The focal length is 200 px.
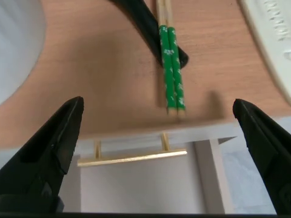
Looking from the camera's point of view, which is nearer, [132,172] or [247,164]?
[132,172]

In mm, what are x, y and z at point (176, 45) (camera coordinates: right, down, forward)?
(25, -51, 160)

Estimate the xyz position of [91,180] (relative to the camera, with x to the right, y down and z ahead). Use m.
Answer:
(-0.143, 0.191, 0.526)

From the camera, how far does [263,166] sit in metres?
0.091

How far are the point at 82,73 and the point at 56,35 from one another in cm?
4.6

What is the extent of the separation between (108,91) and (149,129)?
0.048m

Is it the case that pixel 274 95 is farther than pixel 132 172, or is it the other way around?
pixel 132 172

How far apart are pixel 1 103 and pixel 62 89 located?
0.048 metres

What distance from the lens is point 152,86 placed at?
0.168 meters

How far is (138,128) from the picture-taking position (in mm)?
161

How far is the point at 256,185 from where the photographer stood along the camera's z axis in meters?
0.864

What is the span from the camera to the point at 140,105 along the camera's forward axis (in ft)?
0.541

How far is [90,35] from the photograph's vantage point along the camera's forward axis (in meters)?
0.179

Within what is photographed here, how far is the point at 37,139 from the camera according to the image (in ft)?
0.274

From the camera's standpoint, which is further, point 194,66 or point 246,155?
point 246,155

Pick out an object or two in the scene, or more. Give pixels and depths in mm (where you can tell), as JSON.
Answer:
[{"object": "black spoon", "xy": [140, 24], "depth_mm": 170}, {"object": "white knife", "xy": [282, 48]}, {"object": "chopsticks", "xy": [170, 66], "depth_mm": 156}]

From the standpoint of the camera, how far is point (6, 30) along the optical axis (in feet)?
0.454

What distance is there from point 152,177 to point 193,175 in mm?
106
